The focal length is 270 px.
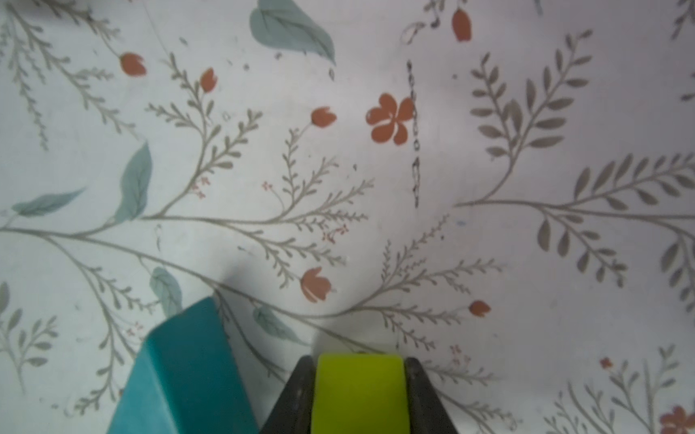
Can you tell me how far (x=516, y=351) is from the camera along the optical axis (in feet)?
0.306

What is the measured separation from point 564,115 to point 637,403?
0.322ft

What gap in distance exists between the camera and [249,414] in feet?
0.327

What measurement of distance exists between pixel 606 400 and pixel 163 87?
18.9 cm

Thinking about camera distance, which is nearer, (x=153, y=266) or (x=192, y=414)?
(x=192, y=414)

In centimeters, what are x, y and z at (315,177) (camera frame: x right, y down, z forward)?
(-1.1, -1.3, 9.7)

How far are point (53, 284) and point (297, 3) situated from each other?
0.132 metres

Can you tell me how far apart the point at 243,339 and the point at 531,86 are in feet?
0.429

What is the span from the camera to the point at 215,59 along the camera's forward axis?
9.8 cm

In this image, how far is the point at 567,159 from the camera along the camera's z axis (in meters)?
0.089

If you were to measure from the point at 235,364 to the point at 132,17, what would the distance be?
12.1 centimetres

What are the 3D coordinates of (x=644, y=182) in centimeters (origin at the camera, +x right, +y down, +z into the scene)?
(10.1, -1.1, 8.7)

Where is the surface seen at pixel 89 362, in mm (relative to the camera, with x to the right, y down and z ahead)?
(-98, 52, 108)

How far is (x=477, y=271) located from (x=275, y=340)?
7.6cm

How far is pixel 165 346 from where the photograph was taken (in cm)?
7.7

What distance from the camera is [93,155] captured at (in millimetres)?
103

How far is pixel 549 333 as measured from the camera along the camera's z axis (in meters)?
0.092

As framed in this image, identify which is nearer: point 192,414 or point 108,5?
point 192,414

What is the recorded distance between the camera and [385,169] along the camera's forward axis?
9.4cm

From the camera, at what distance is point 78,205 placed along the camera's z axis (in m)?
0.105
